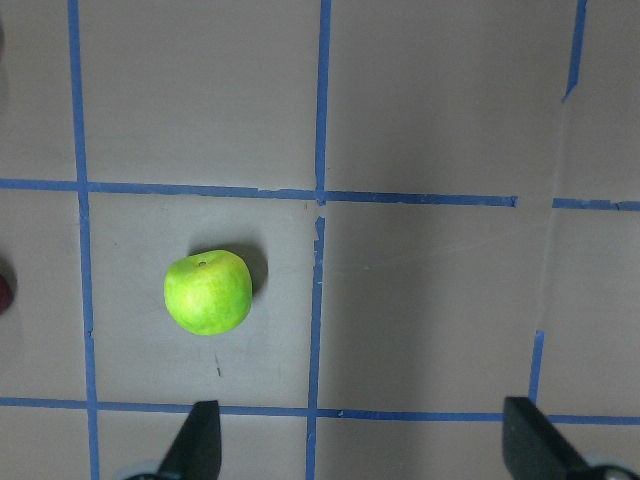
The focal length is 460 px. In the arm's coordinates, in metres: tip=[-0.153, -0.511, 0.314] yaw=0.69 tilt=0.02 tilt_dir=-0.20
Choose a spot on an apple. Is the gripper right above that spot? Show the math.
Apple: pixel (207, 285)
Going straight down, the gripper lands at: (332, 257)
Gap right in the image: about -0.113 m
Gap up in the image: about -0.012 m
Image right, in the arm's axes = (cos(yaw), sin(yaw)) = (cos(0.69), sin(0.69)) = (0.771, 0.637)
Image up, in the arm's axes = (-sin(yaw), cos(yaw)) = (-0.637, 0.771)
Move = gap right * image right + gap up * image up = -0.113 * (0.771, 0.637) + (-0.012) * (-0.637, 0.771) = (-0.079, -0.081) m
Target = tip + move = (-0.153, -0.511) + (-0.079, -0.081) = (-0.232, -0.592) m
Distance to move = sqrt((-0.079)^2 + (-0.081)^2) = 0.113 m
Lined up (within 0.02 m)? 0.113 >= 0.02, so no
